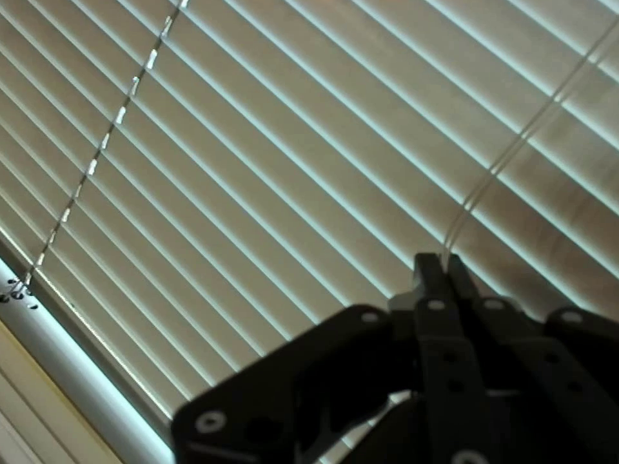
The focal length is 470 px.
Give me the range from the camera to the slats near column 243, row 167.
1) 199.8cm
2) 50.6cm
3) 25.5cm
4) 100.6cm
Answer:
3)
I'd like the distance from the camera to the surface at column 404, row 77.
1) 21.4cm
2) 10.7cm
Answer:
1)
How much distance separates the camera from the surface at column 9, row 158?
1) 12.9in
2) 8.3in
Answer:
1)
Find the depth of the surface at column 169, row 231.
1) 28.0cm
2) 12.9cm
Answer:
1)
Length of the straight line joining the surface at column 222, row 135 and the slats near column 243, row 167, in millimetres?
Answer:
21mm
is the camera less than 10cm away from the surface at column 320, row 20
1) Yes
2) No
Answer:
2)
